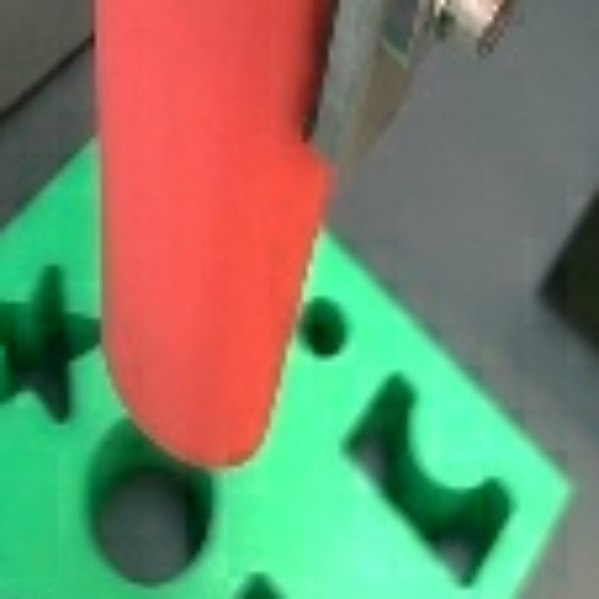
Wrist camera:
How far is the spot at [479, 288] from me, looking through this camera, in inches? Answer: 17.6
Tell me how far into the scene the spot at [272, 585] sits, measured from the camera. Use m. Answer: 0.330
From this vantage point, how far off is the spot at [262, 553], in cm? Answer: 33.2
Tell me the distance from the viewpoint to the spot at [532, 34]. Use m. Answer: 0.516
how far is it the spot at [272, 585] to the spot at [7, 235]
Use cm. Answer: 16.1
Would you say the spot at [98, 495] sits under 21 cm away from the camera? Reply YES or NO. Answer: NO
